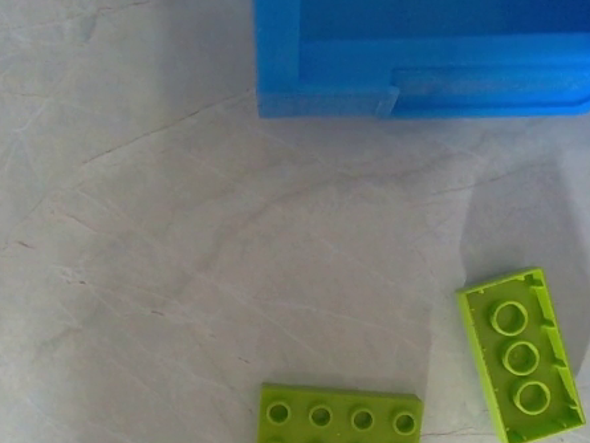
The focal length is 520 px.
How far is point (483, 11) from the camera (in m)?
0.20
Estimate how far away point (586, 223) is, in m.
0.20
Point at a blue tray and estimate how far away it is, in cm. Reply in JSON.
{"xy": [538, 63], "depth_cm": 14.8}
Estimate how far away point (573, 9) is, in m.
0.20
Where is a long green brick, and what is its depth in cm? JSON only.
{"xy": [312, 430], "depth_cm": 20.0}
